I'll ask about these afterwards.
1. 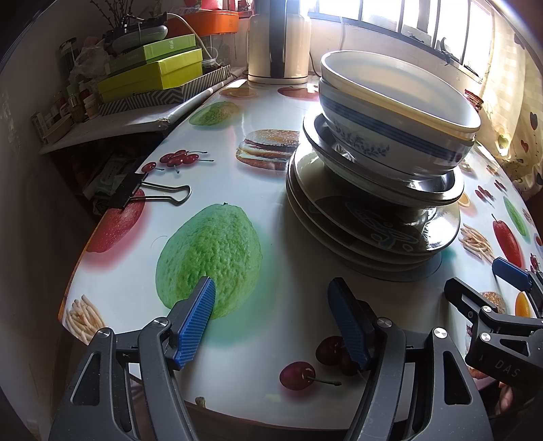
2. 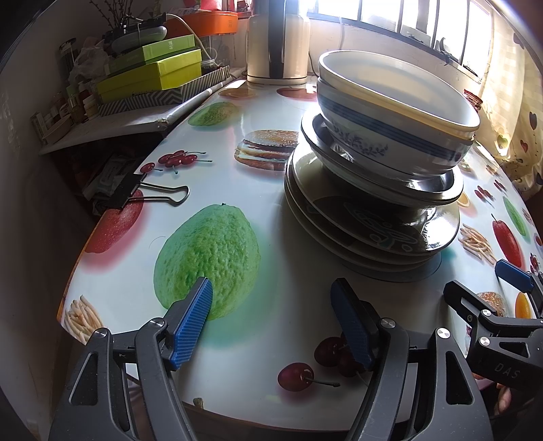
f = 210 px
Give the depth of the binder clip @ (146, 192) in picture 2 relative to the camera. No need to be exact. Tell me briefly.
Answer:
Its depth is about 174 mm.
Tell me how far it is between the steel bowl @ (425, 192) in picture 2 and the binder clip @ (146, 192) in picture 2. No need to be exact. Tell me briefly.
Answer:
Just about 220 mm.
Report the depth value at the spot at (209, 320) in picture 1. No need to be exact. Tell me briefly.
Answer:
The depth is 111 mm.
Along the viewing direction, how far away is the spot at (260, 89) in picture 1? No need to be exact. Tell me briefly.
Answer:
Around 347 mm.
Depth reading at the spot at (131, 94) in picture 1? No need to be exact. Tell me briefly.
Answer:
It's 322 mm away.
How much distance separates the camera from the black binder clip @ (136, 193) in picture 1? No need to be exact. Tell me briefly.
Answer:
The camera is 175 mm from the black binder clip @ (136, 193) in picture 1.
